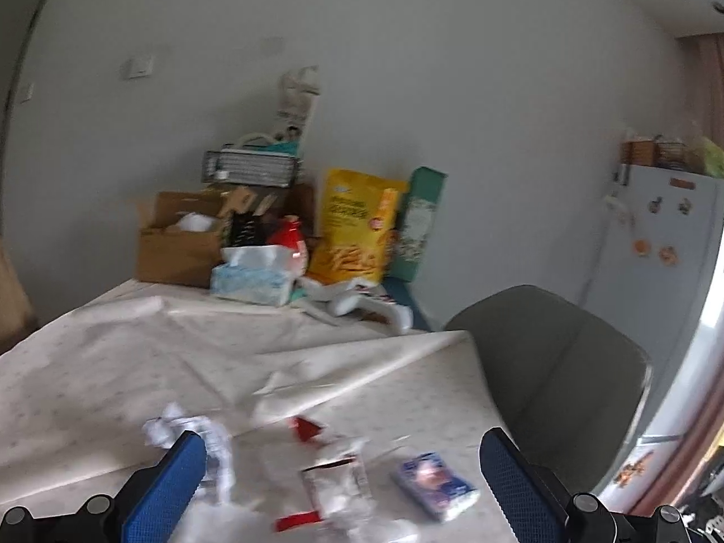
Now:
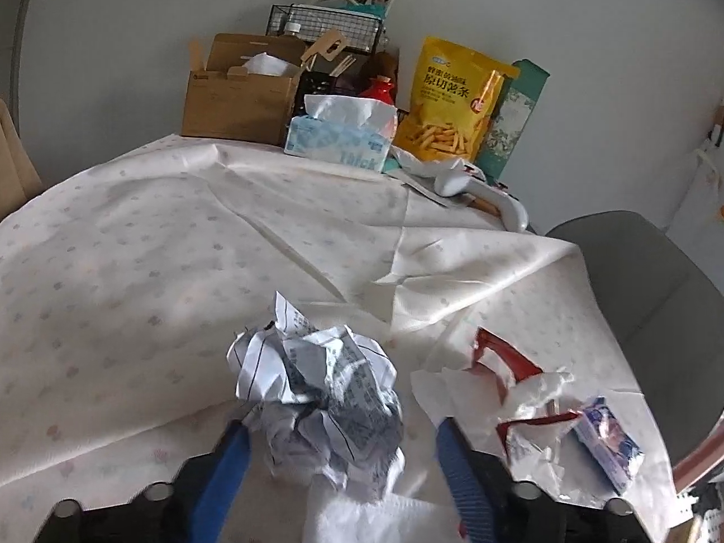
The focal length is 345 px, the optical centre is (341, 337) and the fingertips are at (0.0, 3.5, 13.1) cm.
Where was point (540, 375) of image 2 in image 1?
[340, 440]
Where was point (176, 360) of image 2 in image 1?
[129, 438]
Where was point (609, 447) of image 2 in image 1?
[420, 486]
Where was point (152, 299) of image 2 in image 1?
[118, 407]
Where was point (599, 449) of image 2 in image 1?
[409, 488]
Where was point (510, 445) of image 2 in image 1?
[310, 482]
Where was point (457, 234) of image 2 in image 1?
[326, 351]
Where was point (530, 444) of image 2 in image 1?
[328, 481]
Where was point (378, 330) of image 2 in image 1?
[242, 422]
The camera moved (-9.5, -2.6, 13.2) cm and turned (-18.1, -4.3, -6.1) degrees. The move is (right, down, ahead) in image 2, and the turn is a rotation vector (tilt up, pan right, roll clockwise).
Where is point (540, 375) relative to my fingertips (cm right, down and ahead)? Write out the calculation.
Match in image 1: (340, 440)
Lens distortion: too large to triangulate
Estimated depth ≈ 16.8 cm
Right of the camera ≈ 11.1 cm
Down from the camera ≈ 2.2 cm
From the fingertips = (right, down, depth) − fingertips = (11.1, 2.2, 16.8) − (0.0, 3.5, 13.1) = (11.1, -1.3, 3.7) cm
Between the fingers? no
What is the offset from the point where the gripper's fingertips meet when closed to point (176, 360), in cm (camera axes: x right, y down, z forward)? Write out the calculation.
Match in image 1: (129, 438)
Lens distortion: too large to triangulate
Estimated depth ≈ 15.4 cm
Right of the camera ≈ -8.0 cm
Down from the camera ≈ 1.1 cm
From the fingertips = (right, down, depth) − fingertips = (-8.0, 1.1, 15.4) − (0.0, 3.5, 13.1) = (-8.0, -2.4, 2.3) cm
Between the fingers? no
